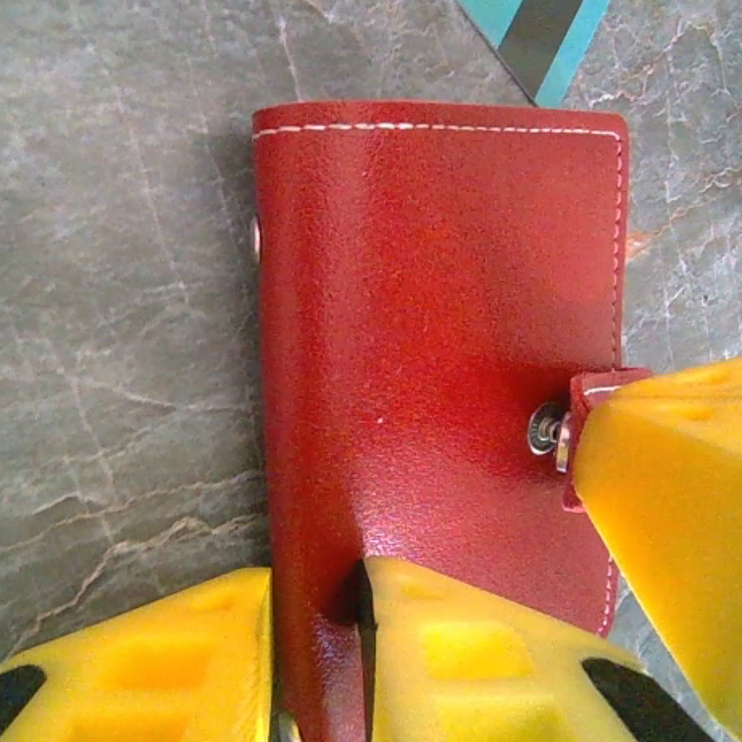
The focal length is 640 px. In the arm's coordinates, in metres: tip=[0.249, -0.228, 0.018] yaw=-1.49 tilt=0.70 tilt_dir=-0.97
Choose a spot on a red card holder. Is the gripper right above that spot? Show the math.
Red card holder: pixel (444, 241)
Spot straight below the gripper: (324, 591)
Gap right in the picture ≈ 0.016 m
Gap up in the picture ≈ 0.051 m
Picture right, in the arm's axes = (cos(yaw), sin(yaw)) = (cos(-1.49), sin(-1.49)) = (0.081, -0.997)
Picture up, in the arm's axes = (-sin(yaw), cos(yaw)) = (0.997, 0.081)
Move = gap right · picture right + gap up · picture up = 0.016 · (0.081, -0.997) + 0.051 · (0.997, 0.081) = (0.052, -0.012) m
New position = tip + move = (0.249, -0.228) + (0.052, -0.012) = (0.301, -0.240) m
Length of the move = √(0.052² + (-0.012)²) = 0.053 m
Lined up (within 0.02 m)? 0.053 ≥ 0.02, so no
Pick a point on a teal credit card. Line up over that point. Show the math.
Teal credit card: pixel (537, 15)
Spot straight below the gripper: (324, 591)
Gap right in the picture ≈ 0.053 m
Gap up in the picture ≈ 0.093 m
Picture right, in the arm's axes = (cos(yaw), sin(yaw)) = (cos(-1.49), sin(-1.49)) = (0.081, -0.997)
Picture up, in the arm's axes = (-sin(yaw), cos(yaw)) = (0.997, 0.081)
Move = gap right · picture right + gap up · picture up = 0.053 · (0.081, -0.997) + 0.093 · (0.997, 0.081) = (0.097, -0.045) m
New position = tip + move = (0.249, -0.228) + (0.097, -0.045) = (0.346, -0.273) m
Length of the move = √(0.097² + (-0.045)²) = 0.107 m
Lined up already (within 0.02 m)? 0.107 ≥ 0.02, so no
